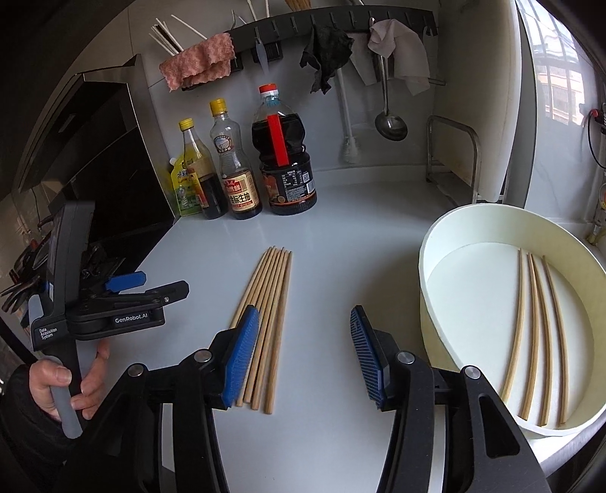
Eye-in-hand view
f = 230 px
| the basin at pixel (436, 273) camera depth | 9.4 in |
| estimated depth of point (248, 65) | 14.9 in |
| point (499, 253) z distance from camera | 9.3 in |
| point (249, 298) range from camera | 11.7 in |
